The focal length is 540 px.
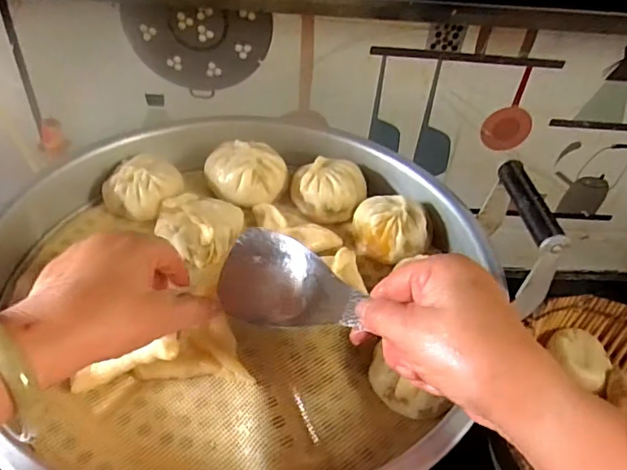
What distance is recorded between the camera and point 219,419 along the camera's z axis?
1.243ft

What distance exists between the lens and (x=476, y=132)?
692 mm

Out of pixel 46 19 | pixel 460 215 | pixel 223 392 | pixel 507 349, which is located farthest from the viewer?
pixel 46 19

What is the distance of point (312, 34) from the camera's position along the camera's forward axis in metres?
0.601

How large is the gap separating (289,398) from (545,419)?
202 mm

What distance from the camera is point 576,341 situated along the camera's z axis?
2.170 feet

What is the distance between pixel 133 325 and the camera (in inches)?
11.95

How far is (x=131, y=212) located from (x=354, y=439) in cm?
29.6

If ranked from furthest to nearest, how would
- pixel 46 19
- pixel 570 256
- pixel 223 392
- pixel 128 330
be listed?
pixel 570 256 → pixel 46 19 → pixel 223 392 → pixel 128 330

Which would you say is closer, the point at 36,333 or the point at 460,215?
the point at 36,333

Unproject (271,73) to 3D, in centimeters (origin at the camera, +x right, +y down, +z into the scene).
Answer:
(-4.9, -18.8, 62.9)

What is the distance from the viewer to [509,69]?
634 millimetres

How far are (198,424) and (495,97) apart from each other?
1.674 feet

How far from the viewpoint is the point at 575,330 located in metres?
0.674

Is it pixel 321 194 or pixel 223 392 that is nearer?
pixel 223 392

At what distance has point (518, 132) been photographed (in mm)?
692

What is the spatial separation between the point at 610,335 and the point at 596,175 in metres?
0.221

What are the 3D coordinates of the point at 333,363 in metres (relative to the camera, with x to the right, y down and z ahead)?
(0.016, 0.100, 0.423)

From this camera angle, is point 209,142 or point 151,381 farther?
point 209,142

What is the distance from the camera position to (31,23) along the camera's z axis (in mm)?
585

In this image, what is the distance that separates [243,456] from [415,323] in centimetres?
16.5

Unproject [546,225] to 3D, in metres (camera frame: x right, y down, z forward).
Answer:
(0.174, -0.007, 0.402)

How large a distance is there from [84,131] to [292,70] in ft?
0.871
